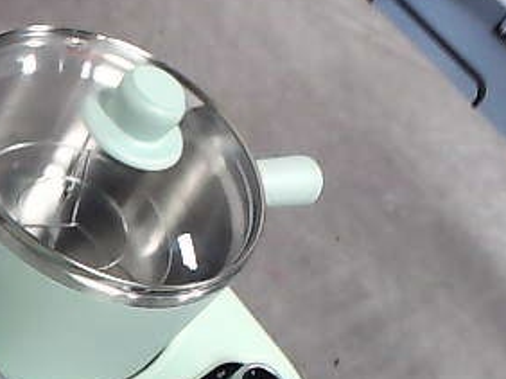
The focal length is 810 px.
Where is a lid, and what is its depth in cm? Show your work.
Position in the image: (95, 158)
Edges: (37, 266), (164, 65)
Size in pixels = √((164 − 37)² + (266 − 65)²) = 238 px
Physical size ≈ 10.4 cm
Depth = focal length × physical size ÷ size in pixels = 810 × 10.4 ÷ 238 = 35.4 cm
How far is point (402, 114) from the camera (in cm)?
86.7
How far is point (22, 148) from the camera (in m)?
0.396
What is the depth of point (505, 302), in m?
0.737
